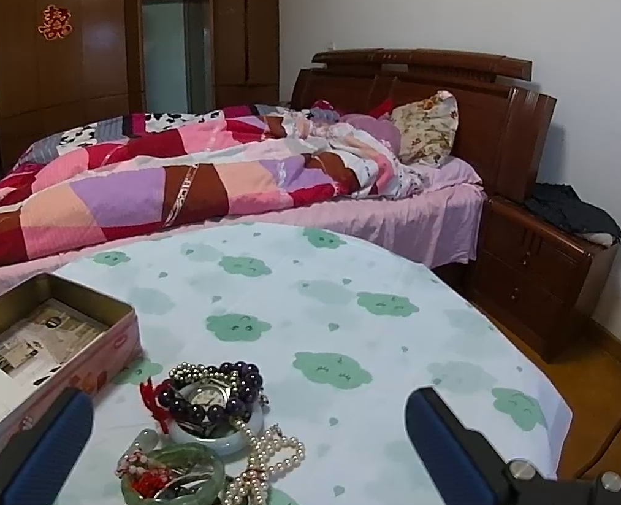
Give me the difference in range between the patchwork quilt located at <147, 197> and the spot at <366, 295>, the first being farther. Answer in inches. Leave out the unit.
18.7
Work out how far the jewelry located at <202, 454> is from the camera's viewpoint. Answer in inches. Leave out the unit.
8.3
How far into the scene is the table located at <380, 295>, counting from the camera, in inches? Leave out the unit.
17.0
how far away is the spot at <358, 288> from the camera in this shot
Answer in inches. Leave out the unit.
17.5
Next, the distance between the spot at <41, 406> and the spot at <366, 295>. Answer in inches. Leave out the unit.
13.7
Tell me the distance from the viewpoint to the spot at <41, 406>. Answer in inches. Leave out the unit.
7.9
